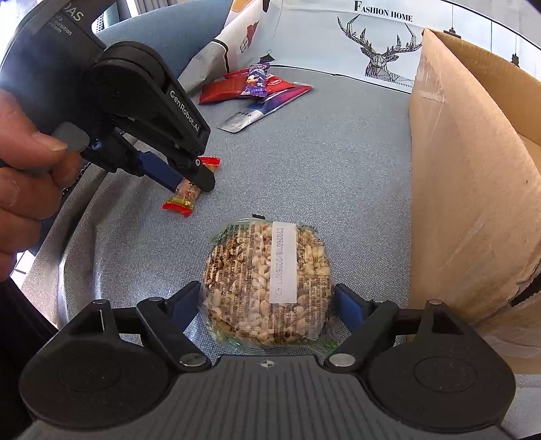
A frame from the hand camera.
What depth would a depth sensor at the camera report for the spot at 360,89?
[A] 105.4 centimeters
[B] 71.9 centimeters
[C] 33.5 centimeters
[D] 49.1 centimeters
[C] 33.5 centimeters
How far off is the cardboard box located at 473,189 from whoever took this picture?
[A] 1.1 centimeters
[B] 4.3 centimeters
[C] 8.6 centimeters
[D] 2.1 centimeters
[C] 8.6 centimeters
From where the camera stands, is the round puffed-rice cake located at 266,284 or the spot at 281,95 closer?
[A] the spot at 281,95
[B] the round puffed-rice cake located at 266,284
[B] the round puffed-rice cake located at 266,284
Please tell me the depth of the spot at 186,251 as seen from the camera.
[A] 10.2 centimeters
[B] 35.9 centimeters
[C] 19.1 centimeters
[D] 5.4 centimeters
[C] 19.1 centimeters
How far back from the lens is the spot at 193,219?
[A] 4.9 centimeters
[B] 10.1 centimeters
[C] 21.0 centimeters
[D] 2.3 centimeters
[C] 21.0 centimeters
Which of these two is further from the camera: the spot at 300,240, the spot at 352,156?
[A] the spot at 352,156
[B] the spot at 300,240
[A] the spot at 352,156
